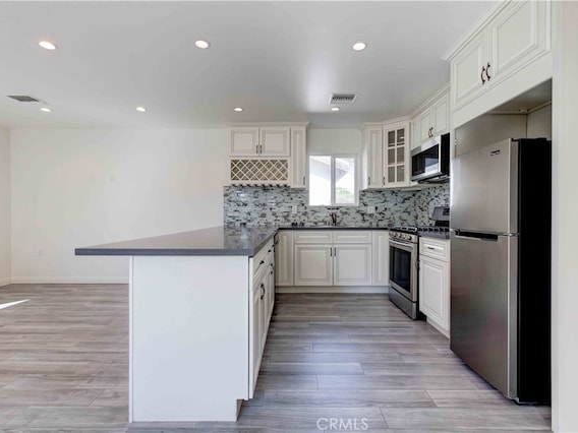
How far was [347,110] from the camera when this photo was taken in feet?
12.3

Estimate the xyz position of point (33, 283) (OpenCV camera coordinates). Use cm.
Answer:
(-397, 103, 470)

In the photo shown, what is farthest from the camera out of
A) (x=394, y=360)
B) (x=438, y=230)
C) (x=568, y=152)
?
(x=438, y=230)

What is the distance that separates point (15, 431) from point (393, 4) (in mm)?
3140

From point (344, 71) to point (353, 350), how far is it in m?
2.39

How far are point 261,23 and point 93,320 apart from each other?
3.14 metres

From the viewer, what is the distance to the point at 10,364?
2.18 meters

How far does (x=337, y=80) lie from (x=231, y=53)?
105 cm

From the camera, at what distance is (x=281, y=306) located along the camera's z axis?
139 inches

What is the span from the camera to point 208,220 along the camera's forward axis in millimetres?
4700

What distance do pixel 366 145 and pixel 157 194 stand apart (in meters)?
3.28

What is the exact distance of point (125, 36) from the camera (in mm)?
2174

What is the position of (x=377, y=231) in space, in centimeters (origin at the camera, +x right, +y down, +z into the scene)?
(118, 20, 403)

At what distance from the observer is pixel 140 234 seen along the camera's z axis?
4.75 metres

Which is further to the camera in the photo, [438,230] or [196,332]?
[438,230]

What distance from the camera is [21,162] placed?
4.73 m

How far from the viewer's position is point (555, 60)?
4.80 feet

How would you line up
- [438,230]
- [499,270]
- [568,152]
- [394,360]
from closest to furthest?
1. [568,152]
2. [499,270]
3. [394,360]
4. [438,230]

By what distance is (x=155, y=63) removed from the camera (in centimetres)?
259

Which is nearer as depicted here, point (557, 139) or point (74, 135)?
point (557, 139)

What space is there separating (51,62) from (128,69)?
61 cm

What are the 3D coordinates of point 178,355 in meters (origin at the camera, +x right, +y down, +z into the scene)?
(-0.58, 0.73, 1.58)

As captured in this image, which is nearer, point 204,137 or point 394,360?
point 394,360
